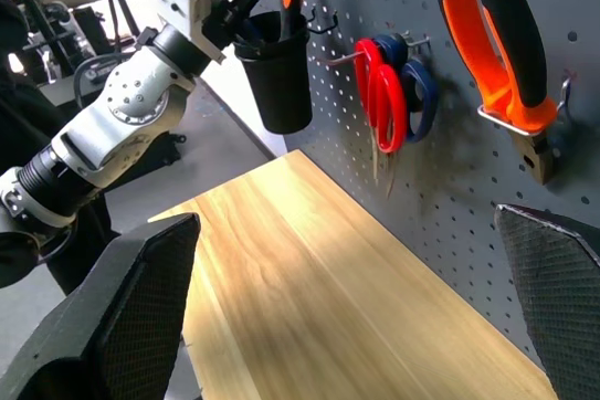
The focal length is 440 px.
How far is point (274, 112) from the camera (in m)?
0.489
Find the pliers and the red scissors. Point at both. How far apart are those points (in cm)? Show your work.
Pliers: at (513, 88), depth ≈ 21.4 cm
Red scissors: at (380, 91), depth ≈ 32.6 cm
Difference in the image plane ≈ 5.4 cm
Depth difference = 32.6 − 21.4 = 11.2 cm
Straight-line distance = √(difference in the image plane² + depth difference²) = √(5.4² + 11.2²) = 12.4 cm
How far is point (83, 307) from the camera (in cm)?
6.3
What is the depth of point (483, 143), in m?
0.322
